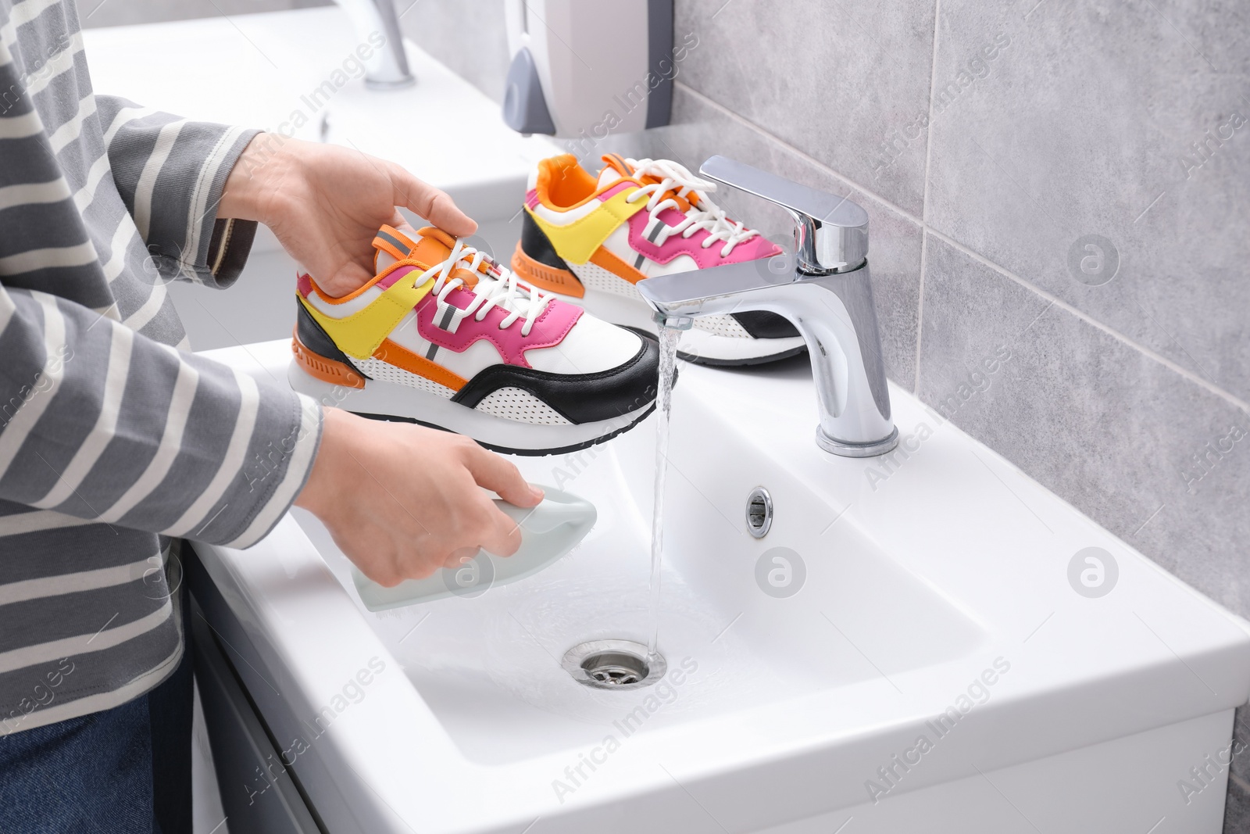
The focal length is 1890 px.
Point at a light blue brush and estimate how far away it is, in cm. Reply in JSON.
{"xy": [494, 569], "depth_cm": 122.6}
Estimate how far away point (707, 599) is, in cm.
134.1
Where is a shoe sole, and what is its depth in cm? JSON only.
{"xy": [462, 417], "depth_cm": 130.7}
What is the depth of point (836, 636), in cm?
122.1
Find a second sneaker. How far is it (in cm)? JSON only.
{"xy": [637, 246], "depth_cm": 135.1}
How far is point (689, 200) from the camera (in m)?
1.371
